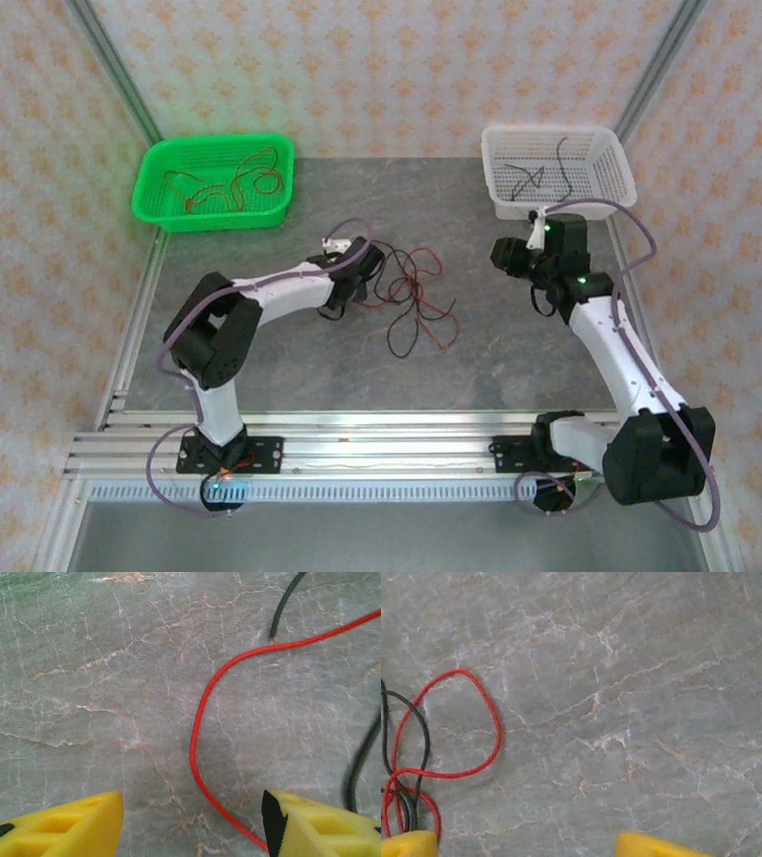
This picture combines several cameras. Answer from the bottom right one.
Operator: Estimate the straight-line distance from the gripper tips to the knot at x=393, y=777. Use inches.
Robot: 9.5 in in a straight line.
